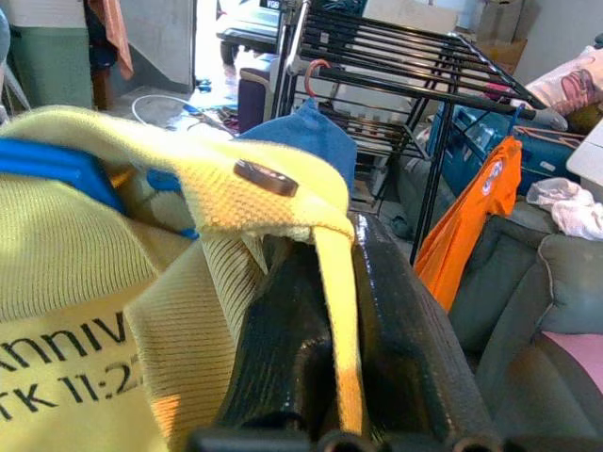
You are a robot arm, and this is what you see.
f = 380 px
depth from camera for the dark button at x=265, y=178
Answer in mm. 65 mm
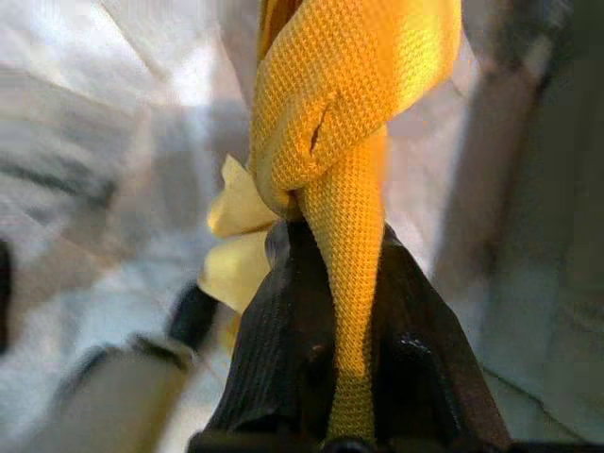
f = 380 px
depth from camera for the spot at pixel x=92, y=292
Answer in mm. 626 mm
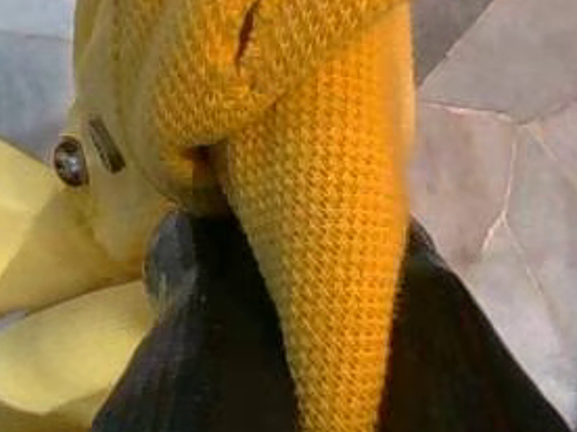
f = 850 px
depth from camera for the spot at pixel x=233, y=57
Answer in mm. 62 mm
